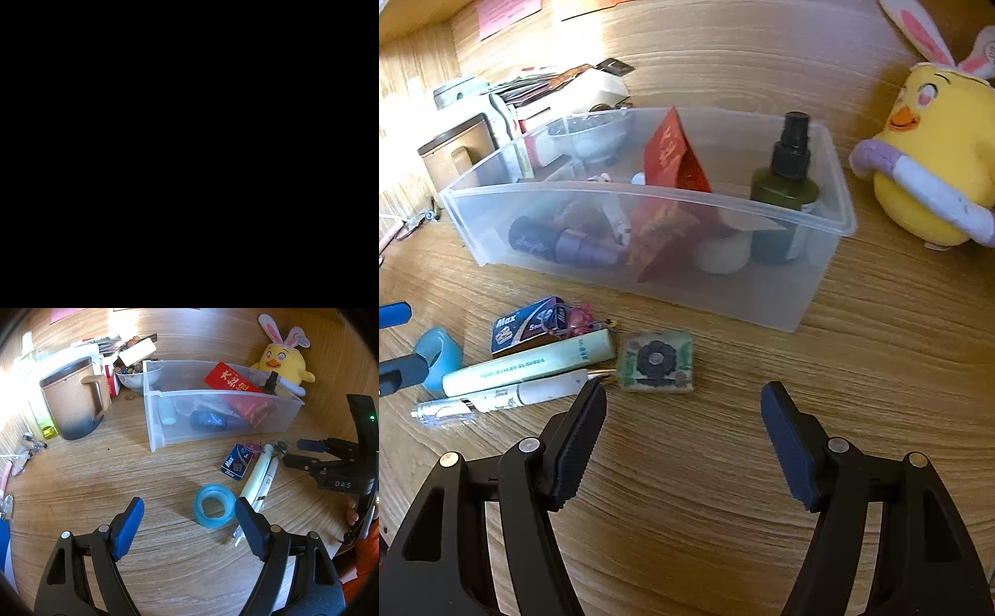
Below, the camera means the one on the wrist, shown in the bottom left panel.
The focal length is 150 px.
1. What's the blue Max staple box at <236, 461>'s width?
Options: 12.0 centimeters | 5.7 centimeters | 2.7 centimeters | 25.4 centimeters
2.7 centimeters
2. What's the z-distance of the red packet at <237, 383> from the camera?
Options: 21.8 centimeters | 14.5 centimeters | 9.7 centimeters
21.8 centimeters
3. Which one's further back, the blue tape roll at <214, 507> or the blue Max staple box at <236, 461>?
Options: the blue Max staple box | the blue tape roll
the blue Max staple box
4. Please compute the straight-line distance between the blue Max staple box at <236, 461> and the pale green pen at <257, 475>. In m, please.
0.031 meters
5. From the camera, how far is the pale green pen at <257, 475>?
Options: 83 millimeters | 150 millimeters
150 millimeters
